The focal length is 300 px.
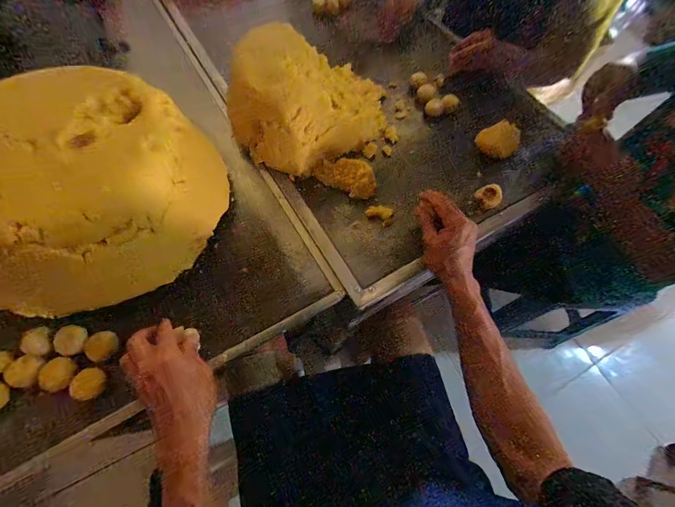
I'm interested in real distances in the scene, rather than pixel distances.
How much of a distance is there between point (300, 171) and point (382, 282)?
0.232 metres

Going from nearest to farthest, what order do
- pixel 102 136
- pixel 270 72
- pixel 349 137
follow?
pixel 102 136 → pixel 270 72 → pixel 349 137

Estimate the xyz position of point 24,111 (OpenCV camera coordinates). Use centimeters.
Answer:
(-38.9, -17.6, 37.9)

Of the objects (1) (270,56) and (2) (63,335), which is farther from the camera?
(1) (270,56)

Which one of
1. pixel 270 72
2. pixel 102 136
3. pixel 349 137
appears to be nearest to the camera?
pixel 102 136

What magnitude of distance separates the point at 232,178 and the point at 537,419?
0.576 metres

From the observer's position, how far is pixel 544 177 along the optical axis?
48.8 cm

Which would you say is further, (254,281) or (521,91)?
(521,91)

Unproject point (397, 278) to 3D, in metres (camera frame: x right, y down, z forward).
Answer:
(0.092, 0.039, 0.470)

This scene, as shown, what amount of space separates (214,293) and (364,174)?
0.992ft

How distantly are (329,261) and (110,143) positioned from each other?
1.054 ft

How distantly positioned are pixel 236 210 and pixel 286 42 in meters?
0.285

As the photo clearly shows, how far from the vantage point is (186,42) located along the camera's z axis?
0.685 metres

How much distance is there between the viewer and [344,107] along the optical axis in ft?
1.777

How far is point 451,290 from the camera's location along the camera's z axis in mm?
445

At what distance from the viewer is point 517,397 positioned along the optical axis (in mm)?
396

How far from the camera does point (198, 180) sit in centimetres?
42.8

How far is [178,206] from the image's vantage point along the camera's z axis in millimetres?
406

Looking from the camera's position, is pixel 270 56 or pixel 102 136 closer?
pixel 102 136

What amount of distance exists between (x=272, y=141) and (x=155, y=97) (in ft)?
0.546

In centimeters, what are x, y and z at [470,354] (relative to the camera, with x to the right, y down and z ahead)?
(19.0, 14.4, 43.4)

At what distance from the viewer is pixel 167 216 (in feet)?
1.307

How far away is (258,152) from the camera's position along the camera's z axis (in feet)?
1.706
